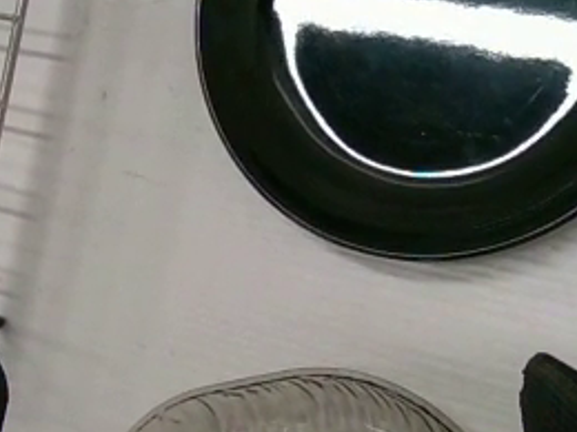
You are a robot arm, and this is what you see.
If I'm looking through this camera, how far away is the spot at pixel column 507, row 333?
around 0.257 m
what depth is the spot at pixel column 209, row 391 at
around 0.272 m
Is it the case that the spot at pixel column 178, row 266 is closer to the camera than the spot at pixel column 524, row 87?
nope
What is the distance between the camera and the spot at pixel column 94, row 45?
around 0.320 m
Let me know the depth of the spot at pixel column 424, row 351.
around 0.266 m
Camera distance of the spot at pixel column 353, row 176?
around 0.264 m
